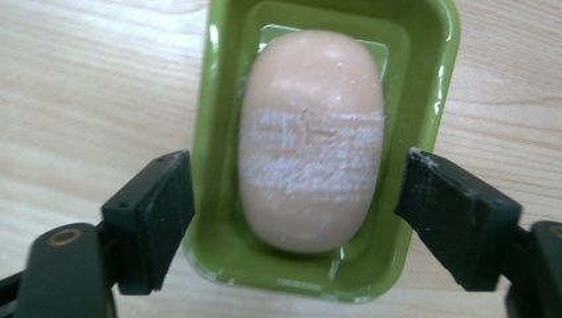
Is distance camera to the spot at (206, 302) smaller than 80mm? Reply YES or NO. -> NO
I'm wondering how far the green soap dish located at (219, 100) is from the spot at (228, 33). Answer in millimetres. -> 25mm
